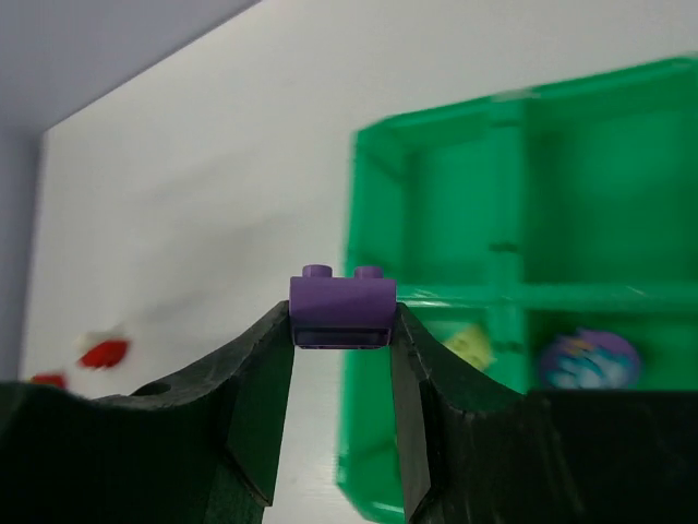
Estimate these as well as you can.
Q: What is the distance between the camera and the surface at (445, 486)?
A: approx. 6.1 cm
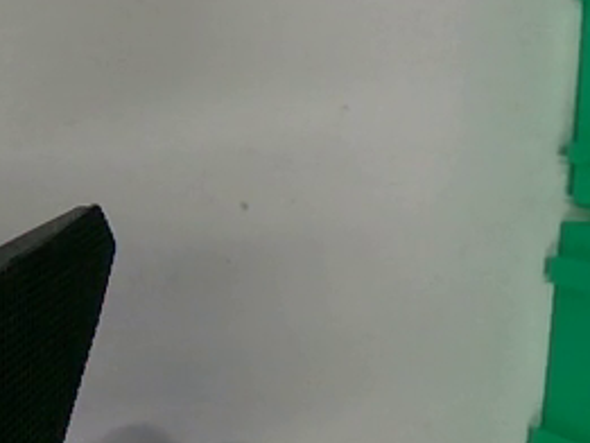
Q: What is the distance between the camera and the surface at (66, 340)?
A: approx. 13.8 cm
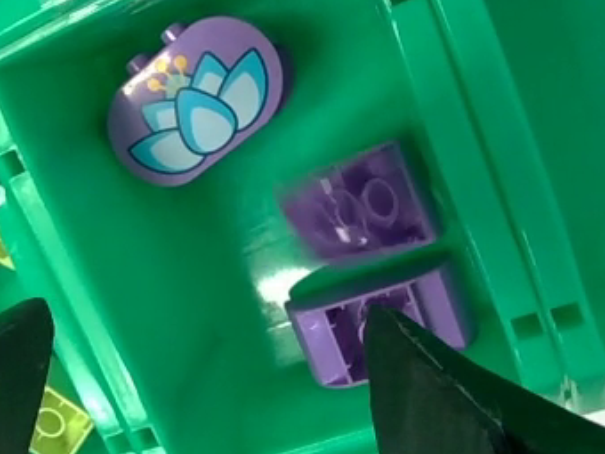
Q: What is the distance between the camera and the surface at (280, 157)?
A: approx. 25.2 cm
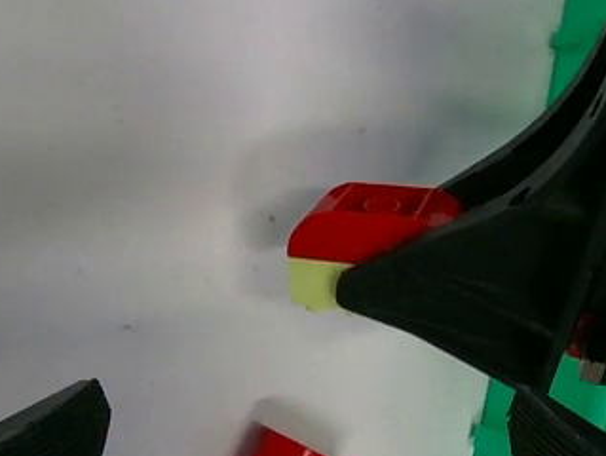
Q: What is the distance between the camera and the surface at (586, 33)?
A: approx. 41.9 cm
